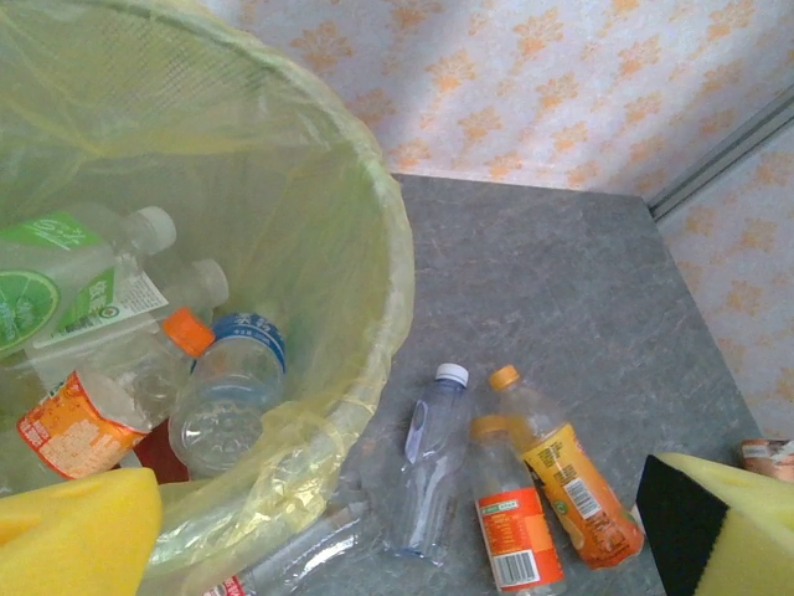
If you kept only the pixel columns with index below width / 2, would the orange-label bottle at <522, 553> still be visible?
no
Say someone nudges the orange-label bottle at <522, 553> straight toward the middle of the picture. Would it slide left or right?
left
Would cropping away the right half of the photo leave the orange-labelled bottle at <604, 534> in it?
no
